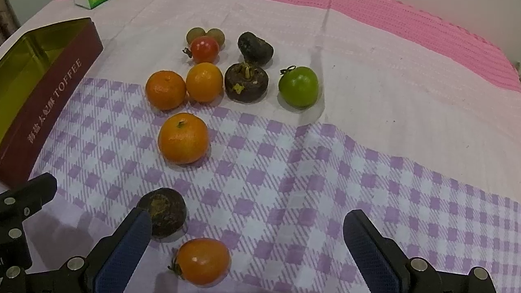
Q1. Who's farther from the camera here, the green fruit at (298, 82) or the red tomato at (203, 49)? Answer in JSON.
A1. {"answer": "red tomato"}

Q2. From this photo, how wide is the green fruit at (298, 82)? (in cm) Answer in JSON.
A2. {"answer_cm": 4}

